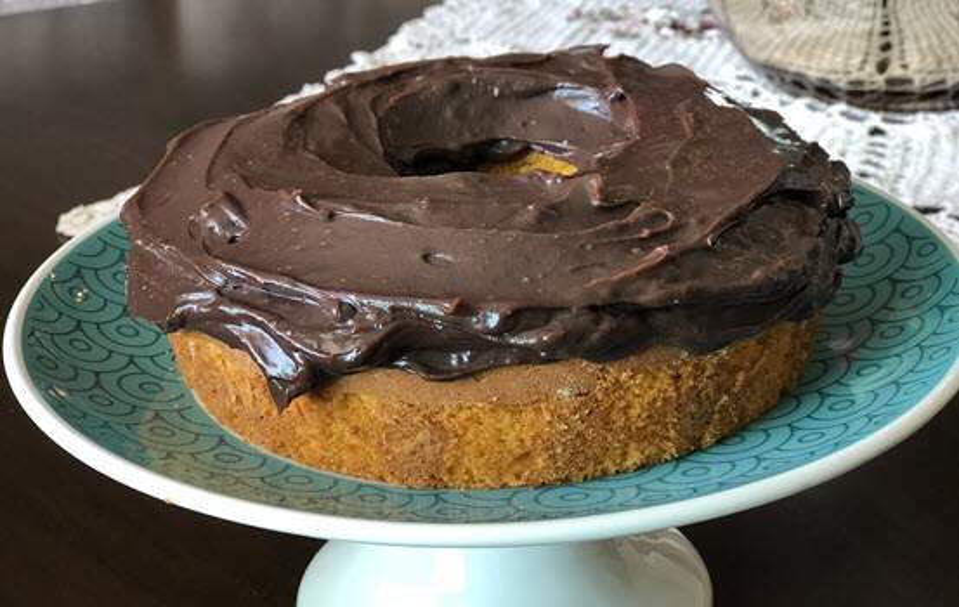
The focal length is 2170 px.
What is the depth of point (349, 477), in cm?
70.0
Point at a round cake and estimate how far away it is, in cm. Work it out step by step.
Pixel: (491, 266)
Opposite edges: (127, 287), (855, 250)
Span in the image = √((855 − 127)² + (287 − 250)²) = 729 px
Real span ≈ 23.5 cm
Distance from the camera = focal length × real span ÷ span in the image = 2170 × 23.5 ÷ 729 = 70.0 cm
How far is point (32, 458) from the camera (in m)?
0.86
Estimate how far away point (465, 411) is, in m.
0.69
